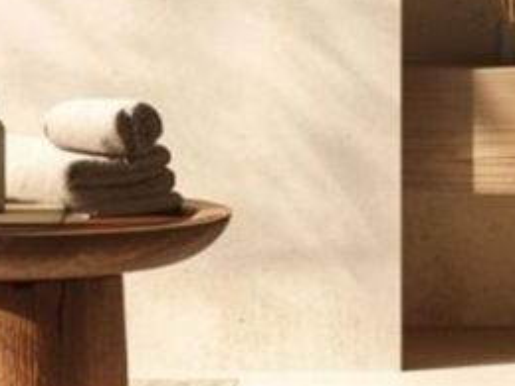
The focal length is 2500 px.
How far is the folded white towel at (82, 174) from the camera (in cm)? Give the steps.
Edge pixels: (6, 173), (176, 186)
Actual size ≈ 23.9 cm
Size in pixels = √((176 − 6)² + (186 − 173)²) = 170 px
Depth = focal length × actual size / size in pixels = 2500 × 23.9 / 170 = 351.5 cm
